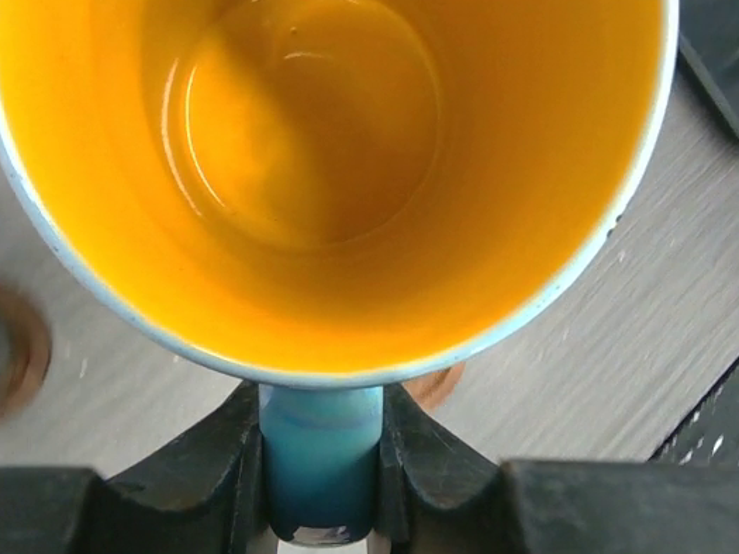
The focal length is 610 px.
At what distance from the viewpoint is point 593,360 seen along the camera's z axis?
463mm

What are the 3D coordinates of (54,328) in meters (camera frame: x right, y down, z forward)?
(-0.191, 0.031, 0.354)

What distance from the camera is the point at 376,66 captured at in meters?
0.149

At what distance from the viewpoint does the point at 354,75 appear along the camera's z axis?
5.86 inches

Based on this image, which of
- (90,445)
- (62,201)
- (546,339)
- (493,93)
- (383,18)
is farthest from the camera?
(546,339)

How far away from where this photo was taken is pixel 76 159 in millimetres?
88

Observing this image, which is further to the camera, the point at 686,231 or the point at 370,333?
the point at 686,231

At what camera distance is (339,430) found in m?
0.100

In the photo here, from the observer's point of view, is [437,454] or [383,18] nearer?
[437,454]

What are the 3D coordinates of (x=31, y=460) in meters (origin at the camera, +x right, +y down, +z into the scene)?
(-0.200, 0.109, 0.343)

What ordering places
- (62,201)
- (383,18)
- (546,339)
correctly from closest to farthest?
1. (62,201)
2. (383,18)
3. (546,339)

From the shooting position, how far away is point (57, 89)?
0.289 feet

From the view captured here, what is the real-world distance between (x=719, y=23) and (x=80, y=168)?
23.14 inches

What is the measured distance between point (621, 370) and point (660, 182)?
15.4 centimetres

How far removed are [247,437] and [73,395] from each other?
0.309 m

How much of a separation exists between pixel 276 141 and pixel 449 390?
302mm

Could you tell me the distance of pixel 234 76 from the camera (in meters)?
0.143

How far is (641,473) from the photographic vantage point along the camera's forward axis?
0.035 metres

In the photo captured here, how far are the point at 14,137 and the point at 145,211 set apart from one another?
0.034 metres

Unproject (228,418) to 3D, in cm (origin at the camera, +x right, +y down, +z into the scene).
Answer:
(-2.4, 2.4, 10.1)

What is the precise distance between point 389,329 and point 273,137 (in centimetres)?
7.5

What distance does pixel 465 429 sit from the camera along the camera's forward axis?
0.427m

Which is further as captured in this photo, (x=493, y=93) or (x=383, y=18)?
(x=383, y=18)
